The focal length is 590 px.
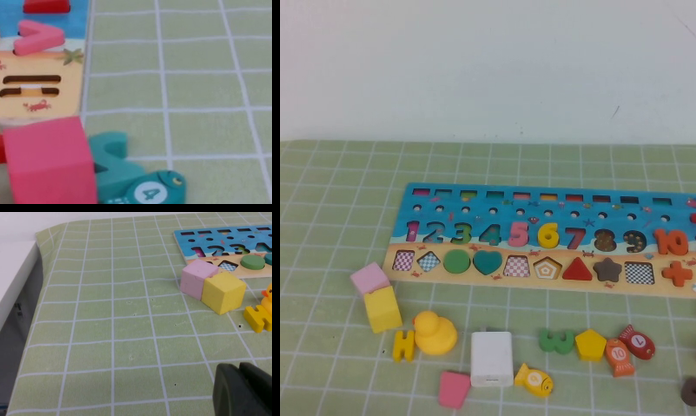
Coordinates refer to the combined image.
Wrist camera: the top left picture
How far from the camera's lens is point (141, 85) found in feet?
1.232

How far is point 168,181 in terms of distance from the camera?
11.24 inches

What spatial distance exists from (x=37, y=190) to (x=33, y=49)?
0.510ft

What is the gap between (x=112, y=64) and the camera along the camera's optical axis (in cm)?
39.5

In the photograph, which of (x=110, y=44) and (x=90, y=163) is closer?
(x=90, y=163)

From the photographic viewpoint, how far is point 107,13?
17.91 inches

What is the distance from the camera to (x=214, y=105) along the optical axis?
358 mm

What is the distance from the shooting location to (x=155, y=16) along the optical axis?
451 mm

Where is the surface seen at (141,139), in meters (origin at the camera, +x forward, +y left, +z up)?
(0.333, -0.003, -0.021)

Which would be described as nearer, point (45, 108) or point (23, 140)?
point (23, 140)

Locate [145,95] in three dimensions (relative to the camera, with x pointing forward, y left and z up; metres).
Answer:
(0.367, -0.006, 0.004)

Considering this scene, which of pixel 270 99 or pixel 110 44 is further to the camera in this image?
pixel 110 44

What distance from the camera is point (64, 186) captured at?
0.266 meters

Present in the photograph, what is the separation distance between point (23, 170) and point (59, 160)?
0.054ft

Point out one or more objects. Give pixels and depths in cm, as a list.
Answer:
- board (72, 22): 43.4 cm

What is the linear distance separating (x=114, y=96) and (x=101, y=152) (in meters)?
0.070

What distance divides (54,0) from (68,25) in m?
0.025

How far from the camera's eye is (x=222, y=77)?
1.256 feet
